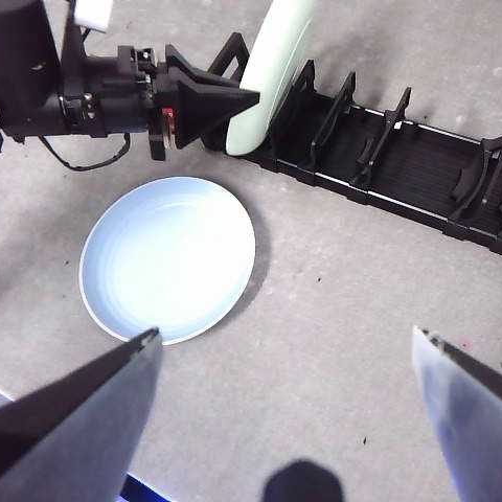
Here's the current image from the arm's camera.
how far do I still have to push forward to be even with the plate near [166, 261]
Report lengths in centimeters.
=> Approximately 38.5cm.
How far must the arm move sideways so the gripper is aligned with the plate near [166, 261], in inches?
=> 5.8in left, approximately.
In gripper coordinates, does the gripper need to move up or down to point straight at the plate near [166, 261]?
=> Move down.
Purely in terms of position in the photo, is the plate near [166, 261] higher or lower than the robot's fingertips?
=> The plate near [166, 261] is higher in the photo.
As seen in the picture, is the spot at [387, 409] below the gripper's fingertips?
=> Yes.
